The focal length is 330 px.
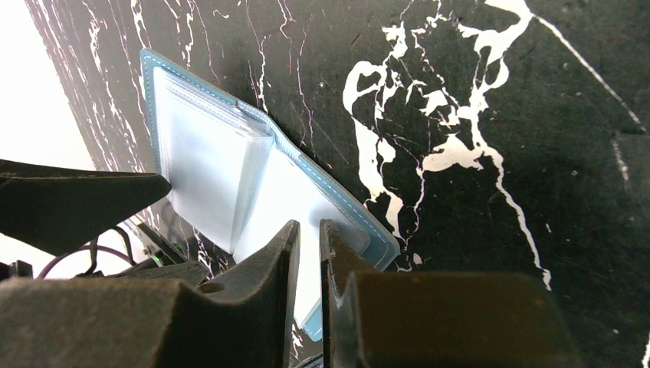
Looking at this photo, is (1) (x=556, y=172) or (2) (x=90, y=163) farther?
(2) (x=90, y=163)

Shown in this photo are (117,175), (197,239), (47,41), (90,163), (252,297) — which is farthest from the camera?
(90,163)

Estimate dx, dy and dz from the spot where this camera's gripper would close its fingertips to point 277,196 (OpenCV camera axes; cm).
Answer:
(-1.7, -1.3, 1.9)

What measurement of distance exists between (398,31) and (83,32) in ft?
1.136

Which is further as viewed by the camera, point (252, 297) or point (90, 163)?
point (90, 163)

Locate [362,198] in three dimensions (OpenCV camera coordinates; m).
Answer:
(0.015, 0.005, 0.135)

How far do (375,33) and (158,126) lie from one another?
0.473 ft

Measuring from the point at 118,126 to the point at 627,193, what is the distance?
1.345 feet

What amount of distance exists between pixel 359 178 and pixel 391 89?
0.125 ft

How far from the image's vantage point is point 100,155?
1.606ft

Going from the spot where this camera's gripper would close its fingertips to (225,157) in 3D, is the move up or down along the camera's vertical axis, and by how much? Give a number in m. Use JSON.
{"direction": "up", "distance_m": 0.033}

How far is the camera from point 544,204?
0.287ft

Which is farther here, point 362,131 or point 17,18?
point 17,18

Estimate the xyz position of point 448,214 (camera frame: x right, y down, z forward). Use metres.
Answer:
(0.041, 0.009, 0.109)

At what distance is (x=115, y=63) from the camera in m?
0.285

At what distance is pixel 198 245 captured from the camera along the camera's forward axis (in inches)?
12.34

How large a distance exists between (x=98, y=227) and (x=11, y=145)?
18.04 inches

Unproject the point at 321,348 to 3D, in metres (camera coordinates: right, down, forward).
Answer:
(-0.003, 0.104, 0.214)

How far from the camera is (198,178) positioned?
0.625ft

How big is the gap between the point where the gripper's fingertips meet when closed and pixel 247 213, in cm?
5.5

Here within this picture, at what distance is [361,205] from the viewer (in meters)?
0.137

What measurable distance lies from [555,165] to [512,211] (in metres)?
0.018

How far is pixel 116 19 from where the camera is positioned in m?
0.245

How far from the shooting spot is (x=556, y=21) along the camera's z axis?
0.235ft

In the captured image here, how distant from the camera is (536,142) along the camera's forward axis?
84mm

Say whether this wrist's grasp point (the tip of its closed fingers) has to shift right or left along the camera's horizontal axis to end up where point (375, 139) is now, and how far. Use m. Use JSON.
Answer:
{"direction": "right", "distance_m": 0.026}

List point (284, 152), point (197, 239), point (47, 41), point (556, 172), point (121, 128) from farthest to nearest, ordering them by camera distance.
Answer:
point (47, 41) > point (121, 128) > point (197, 239) > point (284, 152) > point (556, 172)
